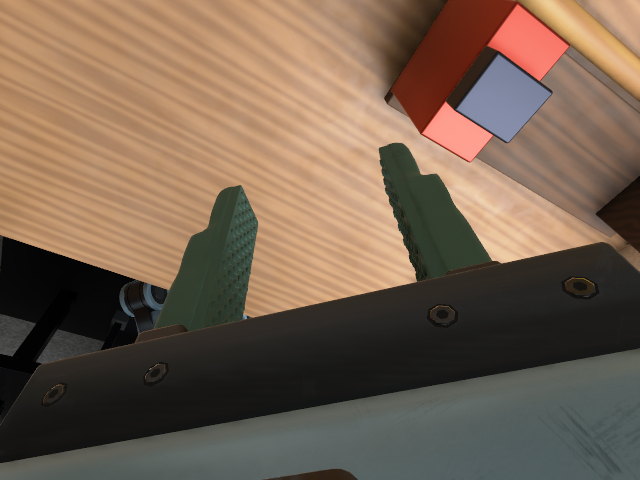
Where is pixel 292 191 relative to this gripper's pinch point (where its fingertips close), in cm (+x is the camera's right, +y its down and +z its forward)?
(-3.1, -3.7, 29.6)

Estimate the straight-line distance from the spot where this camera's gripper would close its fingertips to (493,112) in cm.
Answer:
15.8

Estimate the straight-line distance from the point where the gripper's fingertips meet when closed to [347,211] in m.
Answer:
0.32

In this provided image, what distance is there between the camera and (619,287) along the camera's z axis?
5.5 cm

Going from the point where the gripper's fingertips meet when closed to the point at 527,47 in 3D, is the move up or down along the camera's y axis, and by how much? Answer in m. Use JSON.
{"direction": "up", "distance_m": 0.101}

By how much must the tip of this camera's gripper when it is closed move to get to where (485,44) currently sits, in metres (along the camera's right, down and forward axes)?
(0.107, -0.103, 0.084)

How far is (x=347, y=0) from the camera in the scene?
331mm

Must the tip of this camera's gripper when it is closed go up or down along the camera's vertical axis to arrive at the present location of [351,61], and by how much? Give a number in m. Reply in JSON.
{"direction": "up", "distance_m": 0.153}

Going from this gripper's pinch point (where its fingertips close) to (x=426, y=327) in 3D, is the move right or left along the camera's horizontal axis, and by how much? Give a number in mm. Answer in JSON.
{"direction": "right", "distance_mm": 19}

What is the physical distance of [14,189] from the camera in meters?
0.43

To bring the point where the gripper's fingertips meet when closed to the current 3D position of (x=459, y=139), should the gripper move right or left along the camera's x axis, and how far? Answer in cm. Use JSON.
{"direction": "right", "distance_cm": 10.5}

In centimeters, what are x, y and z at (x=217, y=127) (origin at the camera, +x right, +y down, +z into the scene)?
(-11.0, -12.1, 39.7)

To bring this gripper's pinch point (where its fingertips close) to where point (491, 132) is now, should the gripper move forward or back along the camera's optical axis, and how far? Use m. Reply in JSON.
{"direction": "forward", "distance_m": 0.098}

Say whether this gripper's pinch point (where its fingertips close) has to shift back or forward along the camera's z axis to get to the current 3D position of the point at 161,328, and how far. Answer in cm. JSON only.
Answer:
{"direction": "back", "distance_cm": 6.3}

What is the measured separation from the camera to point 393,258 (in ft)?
1.70

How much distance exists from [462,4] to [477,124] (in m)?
0.11

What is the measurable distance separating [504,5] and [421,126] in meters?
0.09

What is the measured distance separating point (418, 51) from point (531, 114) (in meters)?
0.14

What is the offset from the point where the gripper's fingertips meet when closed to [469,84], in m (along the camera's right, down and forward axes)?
(0.096, -0.076, 0.082)

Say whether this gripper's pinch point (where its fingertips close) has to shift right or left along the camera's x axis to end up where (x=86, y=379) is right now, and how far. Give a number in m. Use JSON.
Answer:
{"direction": "left", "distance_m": 0.041}
